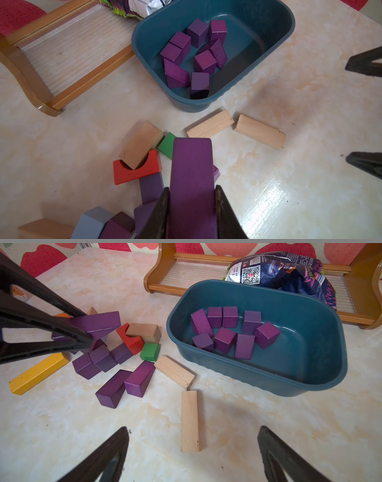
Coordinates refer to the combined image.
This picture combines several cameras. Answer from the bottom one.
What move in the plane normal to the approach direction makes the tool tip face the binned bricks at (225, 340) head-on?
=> right: 5.6 cm and up: 1.0 cm
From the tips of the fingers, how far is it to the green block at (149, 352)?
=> roughly 19.2 cm
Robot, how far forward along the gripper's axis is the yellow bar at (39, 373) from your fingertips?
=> roughly 14.6 cm
